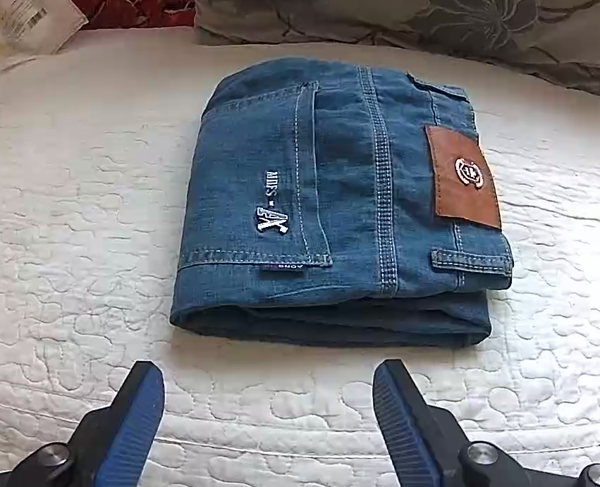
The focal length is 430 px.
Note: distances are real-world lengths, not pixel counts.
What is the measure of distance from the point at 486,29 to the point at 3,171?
56.4 centimetres

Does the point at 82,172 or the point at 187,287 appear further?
the point at 82,172

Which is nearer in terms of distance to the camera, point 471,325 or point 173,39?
point 471,325

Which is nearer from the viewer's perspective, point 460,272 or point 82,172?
point 460,272

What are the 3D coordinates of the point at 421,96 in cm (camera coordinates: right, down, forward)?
(9.4, -11.2, 31.1)

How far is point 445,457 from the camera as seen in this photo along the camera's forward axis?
7.5cm

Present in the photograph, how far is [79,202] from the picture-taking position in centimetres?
30.8

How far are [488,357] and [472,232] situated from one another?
0.081m

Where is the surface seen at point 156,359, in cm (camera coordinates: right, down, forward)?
(-8.3, 6.8, 23.8)

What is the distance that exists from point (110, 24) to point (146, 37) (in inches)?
5.09

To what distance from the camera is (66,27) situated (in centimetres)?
48.5

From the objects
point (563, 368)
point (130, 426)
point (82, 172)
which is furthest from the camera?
point (82, 172)

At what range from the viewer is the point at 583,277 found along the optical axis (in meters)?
0.296

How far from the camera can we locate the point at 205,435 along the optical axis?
0.718ft

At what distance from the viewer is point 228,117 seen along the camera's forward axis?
1.002 ft

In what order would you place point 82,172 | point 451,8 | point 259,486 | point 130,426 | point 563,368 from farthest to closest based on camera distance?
point 451,8 → point 82,172 → point 563,368 → point 259,486 → point 130,426

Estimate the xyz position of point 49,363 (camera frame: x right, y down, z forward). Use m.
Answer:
(-0.155, 0.074, 0.229)

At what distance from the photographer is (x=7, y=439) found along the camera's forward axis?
0.206 meters

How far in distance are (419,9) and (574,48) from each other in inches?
8.77

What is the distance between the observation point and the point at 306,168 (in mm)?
272

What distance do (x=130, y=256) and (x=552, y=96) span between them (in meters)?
0.521

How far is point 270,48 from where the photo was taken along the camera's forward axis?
18.96 inches

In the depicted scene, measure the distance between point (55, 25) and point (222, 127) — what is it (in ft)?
1.333
